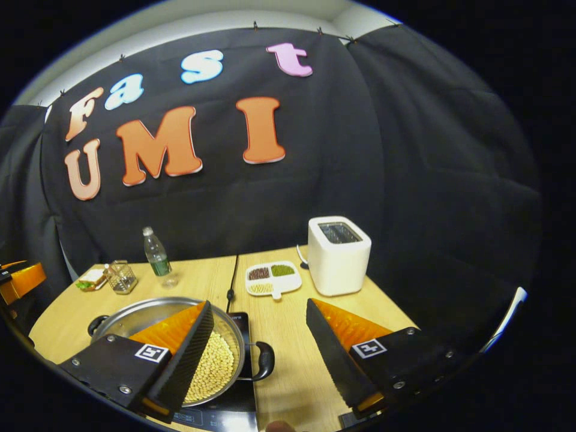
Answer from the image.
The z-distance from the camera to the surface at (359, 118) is 75.2cm.
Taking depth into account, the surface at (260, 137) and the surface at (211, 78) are 38.2cm apart.
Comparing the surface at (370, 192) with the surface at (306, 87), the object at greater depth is the surface at (370, 192).
